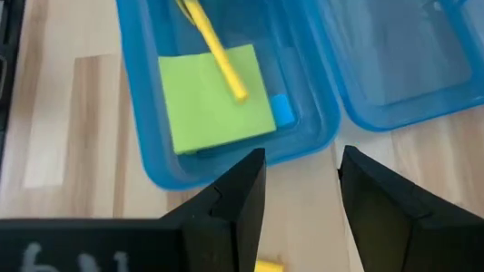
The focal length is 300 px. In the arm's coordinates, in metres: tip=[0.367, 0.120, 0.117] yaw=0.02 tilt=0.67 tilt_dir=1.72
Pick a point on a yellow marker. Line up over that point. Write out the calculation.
Yellow marker: pixel (186, 0)
Where the gripper would land: (305, 182)
Gap right in the picture ≈ -0.099 m
Gap up in the picture ≈ 0.153 m
Picture right, in the arm's axes = (cos(yaw), sin(yaw)) = (cos(0.02), sin(0.02)) = (1.000, 0.020)
Picture up, in the arm's axes = (-sin(yaw), cos(yaw)) = (-0.020, 1.000)
Move = gap right × picture right + gap up × picture up = -0.099 × (1.000, 0.020) + 0.153 × (-0.020, 1.000) = (-0.102, 0.151) m
Goal = tip + move = (0.367, 0.120) + (-0.102, 0.151) = (0.265, 0.271) m
Distance to move = √((-0.102)² + 0.151²) = 0.182 m
Lined up to begin with (within 0.02 m)? 0.182 ≥ 0.02, so no
